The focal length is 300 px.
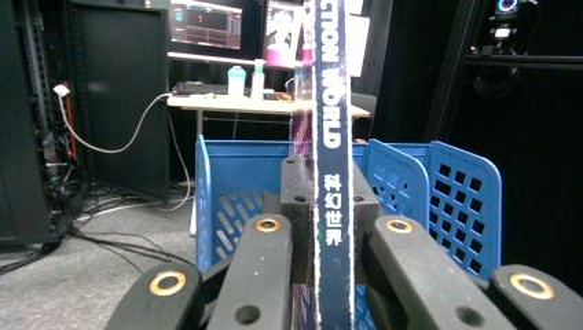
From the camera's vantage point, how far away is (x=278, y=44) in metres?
1.649

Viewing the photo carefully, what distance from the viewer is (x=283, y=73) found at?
1803 millimetres

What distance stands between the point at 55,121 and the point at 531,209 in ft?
6.977

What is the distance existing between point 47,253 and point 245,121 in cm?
115.0

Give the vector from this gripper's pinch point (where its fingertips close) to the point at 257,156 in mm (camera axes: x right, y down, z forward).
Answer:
(-39, -15, 150)

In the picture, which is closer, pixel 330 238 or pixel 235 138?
pixel 330 238

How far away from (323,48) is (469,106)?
1.418m

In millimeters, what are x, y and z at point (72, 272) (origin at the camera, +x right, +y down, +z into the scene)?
(-926, 456, 1251)

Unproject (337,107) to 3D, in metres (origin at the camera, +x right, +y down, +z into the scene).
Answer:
(0.010, -0.012, 0.065)

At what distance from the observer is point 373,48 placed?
72.23 inches

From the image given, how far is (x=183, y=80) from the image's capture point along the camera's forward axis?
1656mm

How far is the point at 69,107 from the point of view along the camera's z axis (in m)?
1.536

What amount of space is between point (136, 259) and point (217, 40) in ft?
3.807

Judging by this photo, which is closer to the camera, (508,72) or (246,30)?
(508,72)

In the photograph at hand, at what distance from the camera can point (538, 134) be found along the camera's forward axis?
1.013m

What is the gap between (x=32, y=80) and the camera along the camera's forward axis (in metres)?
1.337

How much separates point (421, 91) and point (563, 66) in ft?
1.638

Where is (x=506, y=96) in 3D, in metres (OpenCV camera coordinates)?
(0.806, -0.256, 1.109)

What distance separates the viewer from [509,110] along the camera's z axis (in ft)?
3.611

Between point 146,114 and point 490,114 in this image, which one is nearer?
point 490,114

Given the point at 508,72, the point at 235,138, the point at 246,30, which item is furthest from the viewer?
the point at 235,138

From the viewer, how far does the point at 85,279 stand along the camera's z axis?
122.4 cm

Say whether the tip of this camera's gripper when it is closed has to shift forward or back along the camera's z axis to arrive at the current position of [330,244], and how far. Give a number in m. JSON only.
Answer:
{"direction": "back", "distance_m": 0.049}

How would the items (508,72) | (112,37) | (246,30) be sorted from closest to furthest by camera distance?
(508,72) < (112,37) < (246,30)

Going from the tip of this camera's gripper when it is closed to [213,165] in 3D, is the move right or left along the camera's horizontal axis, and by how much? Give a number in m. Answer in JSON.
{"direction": "left", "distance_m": 0.075}

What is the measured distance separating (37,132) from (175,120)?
0.631 meters

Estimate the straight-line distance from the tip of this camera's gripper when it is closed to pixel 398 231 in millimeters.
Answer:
45
